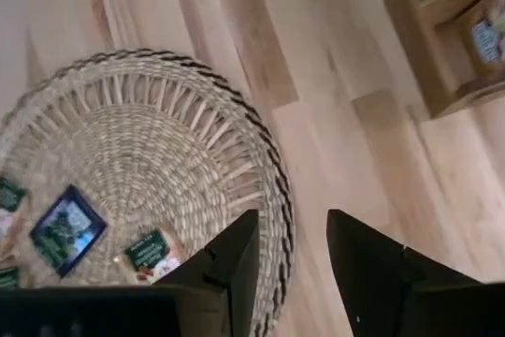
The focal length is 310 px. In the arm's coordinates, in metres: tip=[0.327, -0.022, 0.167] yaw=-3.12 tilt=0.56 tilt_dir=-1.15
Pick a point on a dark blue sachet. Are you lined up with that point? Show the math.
Dark blue sachet: at (67, 229)
Where the gripper would land: (325, 219)
Gap right in the picture ≈ -0.263 m
Gap up in the picture ≈ -0.011 m
Picture right, in the arm's axes = (cos(yaw), sin(yaw)) = (cos(-3.12), sin(-3.12)) = (-1.000, -0.022)
Picture up, in the arm's axes = (-sin(yaw), cos(yaw)) = (0.022, -1.000)
Move = gap right × picture right + gap up × picture up = -0.263 × (-1.000, -0.022) + (-0.011) × (0.022, -1.000) = (0.263, 0.017) m
New position = tip + move = (0.327, -0.022) + (0.263, 0.017) = (0.590, -0.005) m
Length of the move = √(0.263² + 0.017²) = 0.264 m
Lined up (within 0.02 m)? 0.264 ≥ 0.02, so no
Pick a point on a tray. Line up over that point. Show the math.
Tray: at (278, 187)
Where the gripper would land: (325, 219)
Gap right in the picture ≈ -0.042 m
Gap up in the picture ≈ 0.030 m
Picture right, in the arm's axes = (cos(yaw), sin(yaw)) = (cos(-3.12), sin(-3.12)) = (-1.000, -0.022)
Picture up, in the arm's axes = (-sin(yaw), cos(yaw)) = (0.022, -1.000)
Move = gap right × picture right + gap up × picture up = -0.042 × (-1.000, -0.022) + 0.030 × (0.022, -1.000) = (0.043, -0.029) m
New position = tip + move = (0.327, -0.022) + (0.043, -0.029) = (0.370, -0.051) m
Length of the move = √(0.043² + (-0.029)²) = 0.052 m
Lined up before moving (within 0.02 m)? 0.052 ≥ 0.02, so no
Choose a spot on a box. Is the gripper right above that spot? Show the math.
Box: at (488, 56)
Where the gripper would land: (325, 219)
Gap right in the picture ≈ 0.133 m
Gap up in the picture ≈ 0.130 m
Picture right, in the arm's axes = (cos(yaw), sin(yaw)) = (cos(-3.12), sin(-3.12)) = (-1.000, -0.022)
Picture up, in the arm's axes = (-sin(yaw), cos(yaw)) = (0.022, -1.000)
Move = gap right × picture right + gap up × picture up = 0.133 × (-1.000, -0.022) + 0.130 × (0.022, -1.000) = (-0.130, -0.133) m
New position = tip + move = (0.327, -0.022) + (-0.130, -0.133) = (0.197, -0.155) m
Length of the move = √((-0.130)² + (-0.133)²) = 0.186 m
Lined up (within 0.02 m)? 0.186 ≥ 0.02, so no
